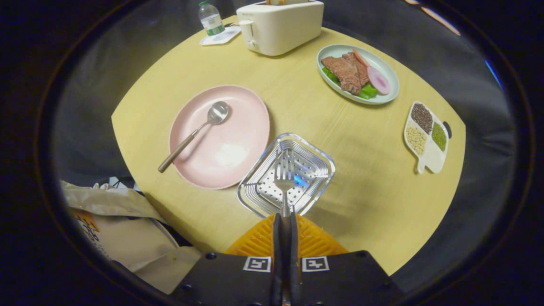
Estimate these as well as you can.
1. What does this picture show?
A gripper holds a fork over a metal basket on a light wooden table, with a pink plate, a plate of food, a divided dish and a white appliance around it.
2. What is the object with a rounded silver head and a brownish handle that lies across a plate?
It is a spoon.
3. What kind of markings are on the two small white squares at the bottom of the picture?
Black blocky marker patterns
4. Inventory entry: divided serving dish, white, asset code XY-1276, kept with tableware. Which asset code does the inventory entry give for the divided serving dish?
The asset code is XY-1276.
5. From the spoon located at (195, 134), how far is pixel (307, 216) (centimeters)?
~27 cm
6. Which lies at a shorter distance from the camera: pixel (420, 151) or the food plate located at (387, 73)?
Pixel (420, 151)
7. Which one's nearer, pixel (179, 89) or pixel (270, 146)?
Pixel (270, 146)
